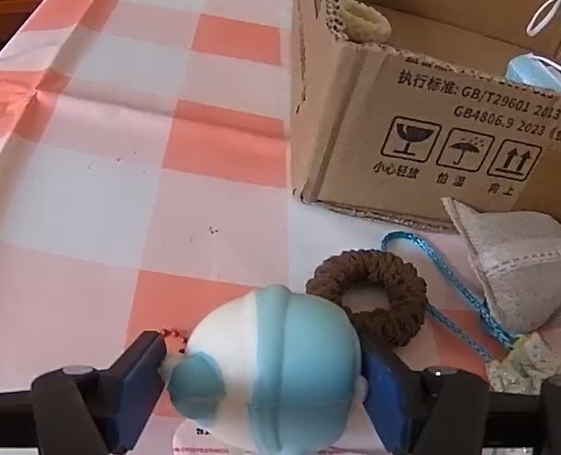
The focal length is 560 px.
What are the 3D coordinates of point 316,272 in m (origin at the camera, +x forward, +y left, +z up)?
(0.200, -0.013, -0.016)

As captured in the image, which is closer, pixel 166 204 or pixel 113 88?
pixel 166 204

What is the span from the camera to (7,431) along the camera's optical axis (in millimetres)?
84

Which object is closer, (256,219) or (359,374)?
(359,374)

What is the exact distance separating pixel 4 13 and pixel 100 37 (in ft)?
0.79

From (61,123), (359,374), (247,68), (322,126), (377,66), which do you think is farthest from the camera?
(247,68)

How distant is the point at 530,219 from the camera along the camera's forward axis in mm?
225

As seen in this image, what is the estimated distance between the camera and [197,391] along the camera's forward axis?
0.12 meters

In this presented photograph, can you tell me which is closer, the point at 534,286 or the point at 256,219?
the point at 534,286

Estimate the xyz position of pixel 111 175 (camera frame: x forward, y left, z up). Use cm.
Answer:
(22.5, 7.0, 2.2)

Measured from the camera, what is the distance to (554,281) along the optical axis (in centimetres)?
20.6

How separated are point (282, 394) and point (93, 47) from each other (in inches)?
9.54

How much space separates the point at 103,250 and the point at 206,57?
16.0cm

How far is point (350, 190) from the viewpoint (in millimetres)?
230

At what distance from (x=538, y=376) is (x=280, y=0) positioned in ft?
1.09

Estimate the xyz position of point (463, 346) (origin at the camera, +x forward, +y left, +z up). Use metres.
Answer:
(0.203, -0.070, -0.046)

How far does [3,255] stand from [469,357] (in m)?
0.17

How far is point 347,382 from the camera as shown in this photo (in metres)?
0.12

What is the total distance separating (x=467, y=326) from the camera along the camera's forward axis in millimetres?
210

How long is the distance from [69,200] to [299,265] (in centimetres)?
9.4

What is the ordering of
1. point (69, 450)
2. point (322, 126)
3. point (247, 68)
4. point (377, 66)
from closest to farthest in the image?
point (69, 450) → point (377, 66) → point (322, 126) → point (247, 68)

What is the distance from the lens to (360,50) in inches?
7.28

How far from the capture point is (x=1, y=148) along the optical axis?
0.21 meters
